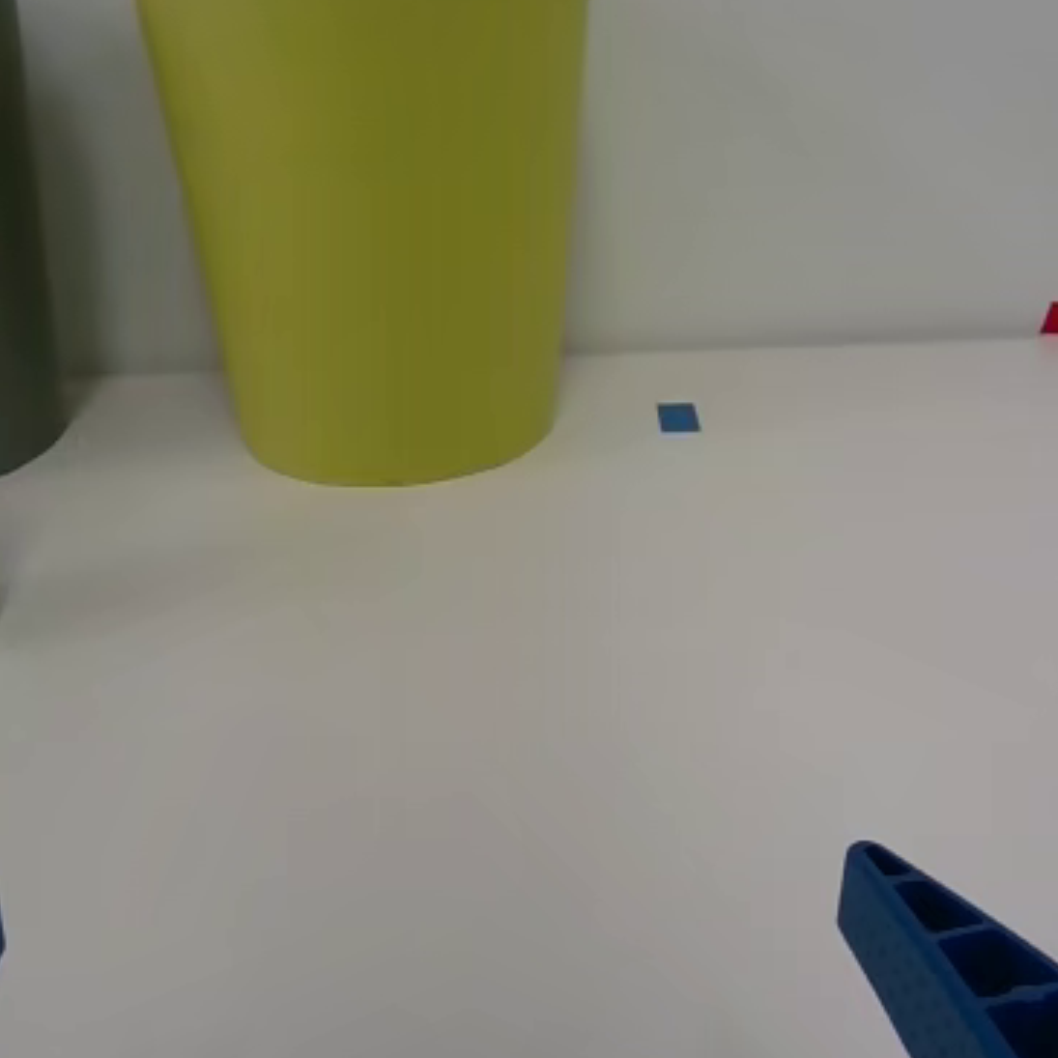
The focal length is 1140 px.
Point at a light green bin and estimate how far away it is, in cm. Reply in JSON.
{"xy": [381, 166], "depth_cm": 44.6}
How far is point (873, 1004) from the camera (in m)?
0.257
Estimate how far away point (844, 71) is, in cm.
59.1
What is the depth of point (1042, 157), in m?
0.609
